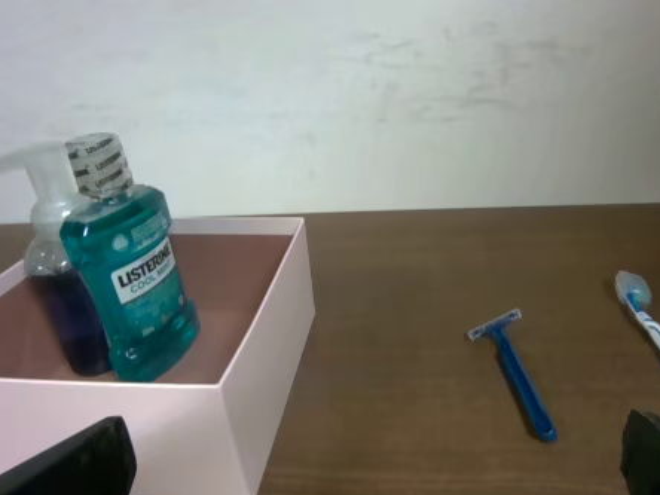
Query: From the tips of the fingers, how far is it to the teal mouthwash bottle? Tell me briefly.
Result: About 26.4 cm.
